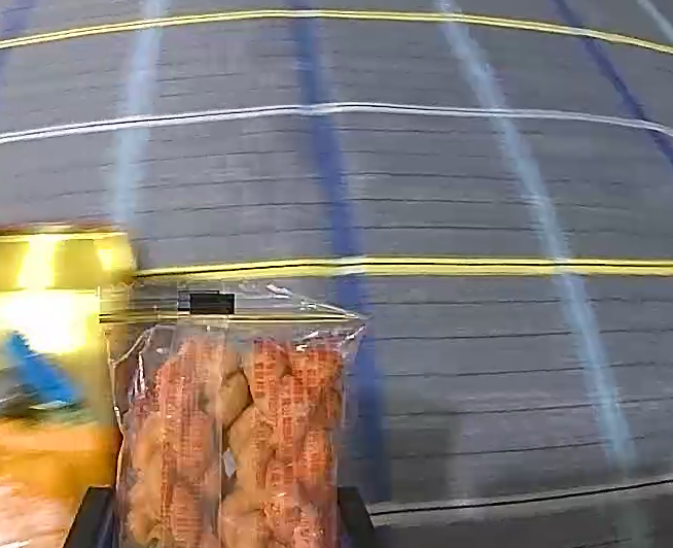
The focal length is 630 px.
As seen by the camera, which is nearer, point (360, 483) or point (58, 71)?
point (360, 483)

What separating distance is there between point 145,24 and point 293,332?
1.154 ft

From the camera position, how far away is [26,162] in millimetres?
313

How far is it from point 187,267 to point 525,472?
0.545 feet

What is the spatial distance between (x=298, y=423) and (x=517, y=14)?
1.372ft

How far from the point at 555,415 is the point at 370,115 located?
0.19m

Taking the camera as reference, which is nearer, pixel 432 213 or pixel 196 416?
pixel 196 416

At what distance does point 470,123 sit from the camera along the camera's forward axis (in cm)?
34.9

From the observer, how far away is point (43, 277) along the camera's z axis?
0.24 m

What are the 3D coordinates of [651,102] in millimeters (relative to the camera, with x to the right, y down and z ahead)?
(219, -120, 387)

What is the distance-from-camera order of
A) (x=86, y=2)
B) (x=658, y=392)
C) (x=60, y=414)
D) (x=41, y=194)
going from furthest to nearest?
(x=86, y=2)
(x=41, y=194)
(x=658, y=392)
(x=60, y=414)

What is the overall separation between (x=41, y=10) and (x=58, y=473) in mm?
381

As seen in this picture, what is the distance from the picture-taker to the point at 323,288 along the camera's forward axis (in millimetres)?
272

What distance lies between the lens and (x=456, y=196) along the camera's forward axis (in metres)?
0.31

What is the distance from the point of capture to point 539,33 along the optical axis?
42.3 centimetres

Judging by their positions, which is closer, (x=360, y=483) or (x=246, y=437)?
(x=246, y=437)

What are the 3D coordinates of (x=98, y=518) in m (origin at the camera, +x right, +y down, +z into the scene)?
(-0.039, 0.041, 0.095)

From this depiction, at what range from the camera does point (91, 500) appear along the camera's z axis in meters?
0.10

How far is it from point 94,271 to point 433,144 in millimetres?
189

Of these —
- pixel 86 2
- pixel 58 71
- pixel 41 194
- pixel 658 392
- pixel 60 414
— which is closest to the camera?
pixel 60 414

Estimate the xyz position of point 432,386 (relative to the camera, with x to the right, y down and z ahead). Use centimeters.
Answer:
(3.9, 4.4, 24.7)

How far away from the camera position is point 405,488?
221 millimetres

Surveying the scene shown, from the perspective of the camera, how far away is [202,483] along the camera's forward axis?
106 mm
